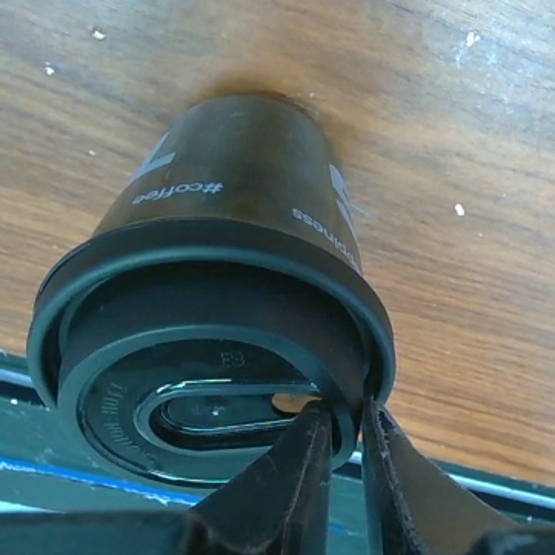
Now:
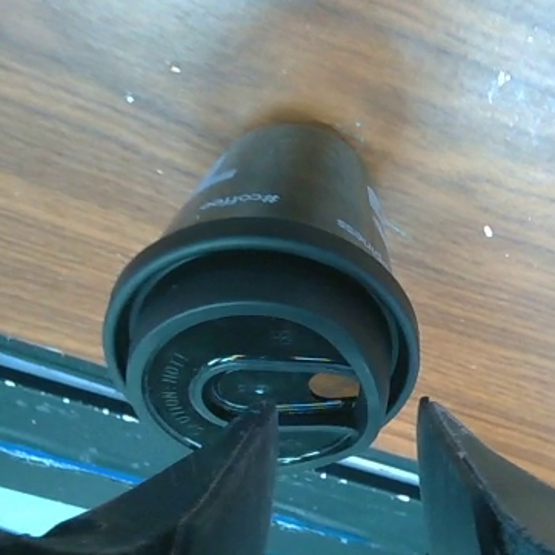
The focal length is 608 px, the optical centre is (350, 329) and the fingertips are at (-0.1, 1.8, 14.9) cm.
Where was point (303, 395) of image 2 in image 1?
[266, 414]
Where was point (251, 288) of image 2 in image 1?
[195, 307]
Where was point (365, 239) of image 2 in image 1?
[326, 229]
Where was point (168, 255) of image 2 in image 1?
[96, 270]
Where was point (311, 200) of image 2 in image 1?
[262, 188]
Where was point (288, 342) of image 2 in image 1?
[242, 364]
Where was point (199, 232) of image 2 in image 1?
[131, 241]
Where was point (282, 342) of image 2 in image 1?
[235, 363]
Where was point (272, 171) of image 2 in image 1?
[218, 154]
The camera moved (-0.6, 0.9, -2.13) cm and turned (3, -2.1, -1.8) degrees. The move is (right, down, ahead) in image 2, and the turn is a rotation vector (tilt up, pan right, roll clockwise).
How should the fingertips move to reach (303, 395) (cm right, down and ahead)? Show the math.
In image 1: (266, 414)
Lens distortion: small
Corrected for the turn = (266, 414) rotated by (-3, 2.1, 1.8) degrees = (285, 444)
Disparity in y = 444 - 395 = 49 px
Pixels from centre = 444 - 329 = 115 px
Depth = (focal length * move down - pixels from centre * move ahead) / disparity = (608 * 0.9 - 115 * (-2.13)) / 49 = (547.2 - (-244.95)) / 49 = 792.15 / 49 = 16.2 cm
Right of the camera = (x - centre x) * depth / focal length = (303 - 350) * 16.2 / 608 = -1.3 cm
Down from the camera = (y - centre y) * depth / focal length = (395 - 329) * 16.2 / 608 = 1.8 cm
Offset = (right, down, depth) - fingertips = (-1.3, 1.8, 16.2) - (-0.1, 1.8, 14.9) = (-1.2, 0.0, 1.3) cm
Is that point where the fingertips would close? maybe
